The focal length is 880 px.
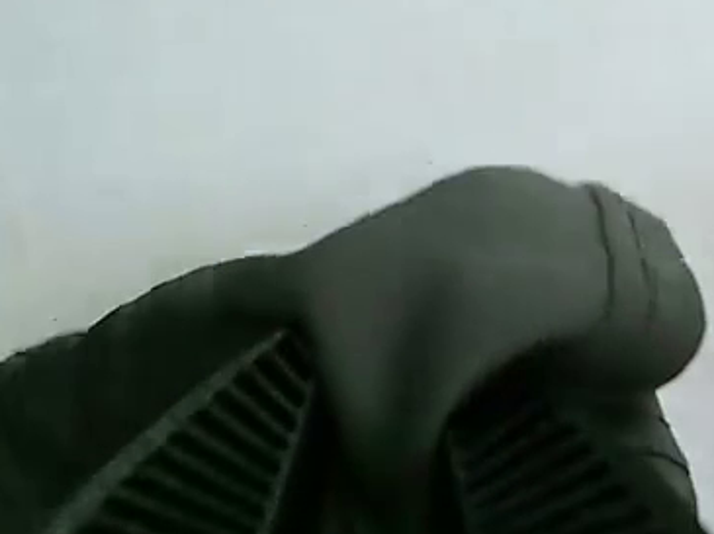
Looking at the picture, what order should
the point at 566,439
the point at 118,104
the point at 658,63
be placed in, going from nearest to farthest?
the point at 566,439 < the point at 658,63 < the point at 118,104

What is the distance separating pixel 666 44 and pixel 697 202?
67 mm

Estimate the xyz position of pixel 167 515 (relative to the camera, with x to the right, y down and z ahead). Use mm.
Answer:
(-19, 25, 93)

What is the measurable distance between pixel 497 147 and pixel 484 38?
0.05 meters

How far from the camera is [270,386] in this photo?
11.2 centimetres

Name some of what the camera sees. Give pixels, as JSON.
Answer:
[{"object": "black shirt", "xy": [452, 294]}]

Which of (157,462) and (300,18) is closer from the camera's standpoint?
(157,462)

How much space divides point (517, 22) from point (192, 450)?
303mm

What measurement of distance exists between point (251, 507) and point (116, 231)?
0.33 m

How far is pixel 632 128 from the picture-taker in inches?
13.44

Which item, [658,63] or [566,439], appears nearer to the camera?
[566,439]

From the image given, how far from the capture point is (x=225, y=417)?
105 millimetres

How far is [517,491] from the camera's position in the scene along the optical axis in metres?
0.09

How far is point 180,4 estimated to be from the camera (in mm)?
419

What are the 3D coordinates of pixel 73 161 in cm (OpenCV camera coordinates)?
(-13.1, -5.0, 42.2)

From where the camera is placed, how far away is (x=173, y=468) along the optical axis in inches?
3.89

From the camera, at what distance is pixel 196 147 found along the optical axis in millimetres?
403

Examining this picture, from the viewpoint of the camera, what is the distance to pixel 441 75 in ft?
1.22
